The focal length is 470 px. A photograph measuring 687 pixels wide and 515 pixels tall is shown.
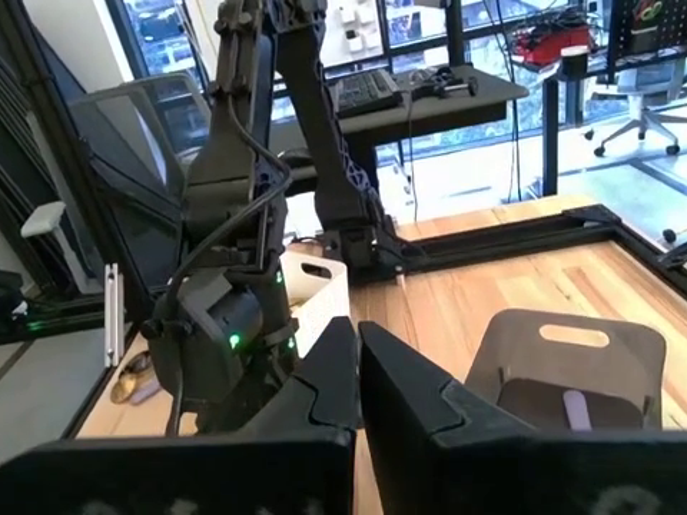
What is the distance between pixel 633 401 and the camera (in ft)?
1.410

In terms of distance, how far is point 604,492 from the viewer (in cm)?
3.7

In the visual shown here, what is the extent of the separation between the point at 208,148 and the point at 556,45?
97.77 inches

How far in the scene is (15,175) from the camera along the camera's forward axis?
2514mm

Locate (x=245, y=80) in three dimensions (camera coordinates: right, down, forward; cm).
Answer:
(-8.0, -14.4, 37.3)

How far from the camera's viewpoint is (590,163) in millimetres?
3184

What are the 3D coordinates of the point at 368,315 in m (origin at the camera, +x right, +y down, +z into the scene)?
(0.034, 0.080, 0.641)

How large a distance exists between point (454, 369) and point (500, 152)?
11.017 feet

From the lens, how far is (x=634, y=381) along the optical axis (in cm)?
42.3

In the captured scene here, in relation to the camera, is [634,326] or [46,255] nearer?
[634,326]

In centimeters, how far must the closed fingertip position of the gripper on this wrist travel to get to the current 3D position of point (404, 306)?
54.1

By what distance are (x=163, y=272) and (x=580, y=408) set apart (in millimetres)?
658

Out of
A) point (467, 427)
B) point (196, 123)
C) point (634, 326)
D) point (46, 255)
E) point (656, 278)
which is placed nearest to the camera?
point (467, 427)

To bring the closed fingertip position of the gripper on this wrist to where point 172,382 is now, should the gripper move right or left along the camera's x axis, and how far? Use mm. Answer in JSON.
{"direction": "left", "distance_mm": 122}

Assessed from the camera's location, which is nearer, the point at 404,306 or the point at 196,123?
the point at 404,306

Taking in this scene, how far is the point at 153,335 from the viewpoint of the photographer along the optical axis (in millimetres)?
300

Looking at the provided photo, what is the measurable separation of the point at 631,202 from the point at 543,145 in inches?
22.53

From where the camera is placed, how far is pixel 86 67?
9.888 feet

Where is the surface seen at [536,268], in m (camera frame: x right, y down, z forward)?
(0.271, 0.015, 0.667)

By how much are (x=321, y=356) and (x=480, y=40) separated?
343.8 centimetres

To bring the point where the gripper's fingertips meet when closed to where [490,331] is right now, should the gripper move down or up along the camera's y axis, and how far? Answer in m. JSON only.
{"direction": "down", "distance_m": 0.054}

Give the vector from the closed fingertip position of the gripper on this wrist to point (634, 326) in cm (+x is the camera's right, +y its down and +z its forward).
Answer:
(24.8, 4.2, 30.4)

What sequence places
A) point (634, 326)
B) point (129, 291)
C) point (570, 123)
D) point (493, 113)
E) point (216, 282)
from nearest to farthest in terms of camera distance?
point (216, 282)
point (634, 326)
point (129, 291)
point (493, 113)
point (570, 123)

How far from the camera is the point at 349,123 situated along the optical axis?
3.439 feet

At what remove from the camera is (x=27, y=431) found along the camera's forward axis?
175.9cm

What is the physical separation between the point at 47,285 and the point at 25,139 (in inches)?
36.53
